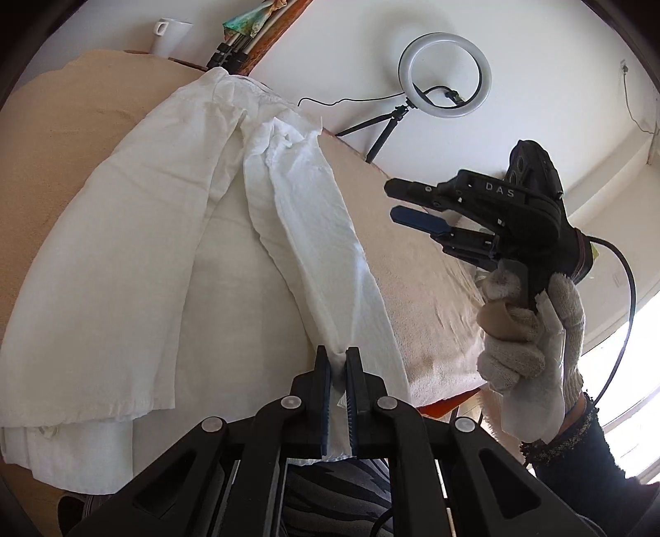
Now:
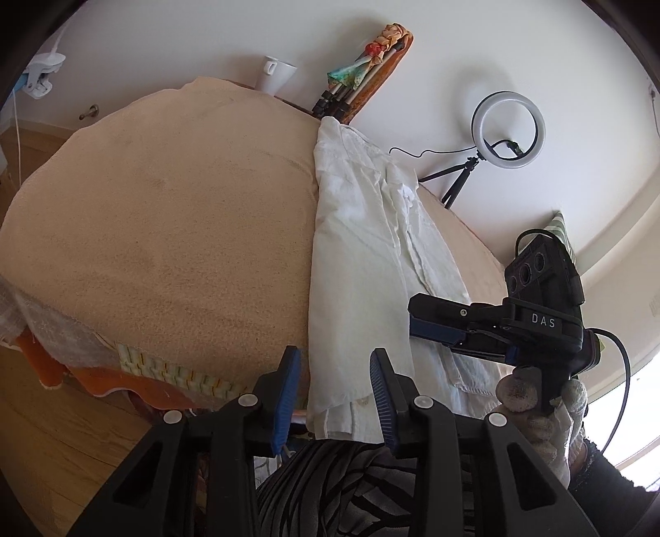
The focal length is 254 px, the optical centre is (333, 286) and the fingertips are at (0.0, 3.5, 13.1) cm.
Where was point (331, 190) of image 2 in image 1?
[139, 132]
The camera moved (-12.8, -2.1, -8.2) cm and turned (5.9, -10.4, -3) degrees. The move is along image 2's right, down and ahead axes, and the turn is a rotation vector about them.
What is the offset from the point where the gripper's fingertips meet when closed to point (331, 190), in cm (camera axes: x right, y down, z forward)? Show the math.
Match in image 1: (139, 132)
Lens distortion: too large to triangulate
Depth by eye ≈ 26.7 cm
Right of the camera ≈ -0.2 cm
Down from the camera ≈ -10.6 cm
Offset = (right, down, depth) − fingertips = (-0.2, -10.6, 26.7) − (0.0, 3.5, 13.1) = (-0.2, -14.1, 13.6) cm
Between the fingers? no
